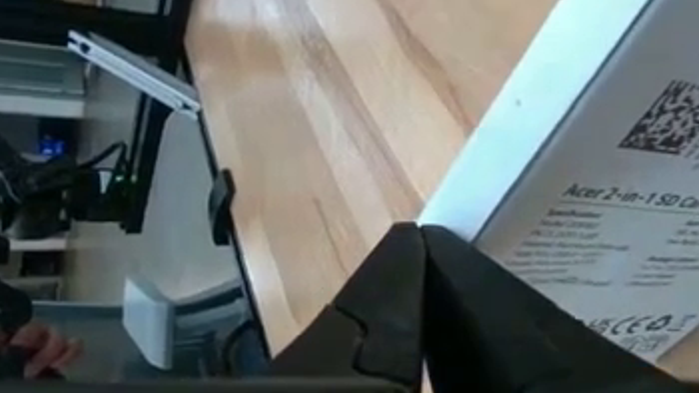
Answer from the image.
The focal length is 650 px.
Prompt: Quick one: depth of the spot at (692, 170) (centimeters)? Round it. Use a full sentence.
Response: Relative to the camera, the spot at (692, 170) sits at a depth of 11 cm.

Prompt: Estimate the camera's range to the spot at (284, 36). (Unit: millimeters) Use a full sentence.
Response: From the lens, the spot at (284, 36) is about 409 mm away.

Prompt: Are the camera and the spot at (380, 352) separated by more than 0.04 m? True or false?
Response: true

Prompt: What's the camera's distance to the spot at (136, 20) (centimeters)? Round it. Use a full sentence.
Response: The camera is separated from the spot at (136, 20) by 63 cm.

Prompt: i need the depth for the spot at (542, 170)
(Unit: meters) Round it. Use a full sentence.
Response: The spot at (542, 170) sits 0.10 m from the camera.

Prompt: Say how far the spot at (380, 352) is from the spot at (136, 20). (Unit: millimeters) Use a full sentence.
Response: distance from the spot at (380, 352) to the spot at (136, 20) is roughly 637 mm

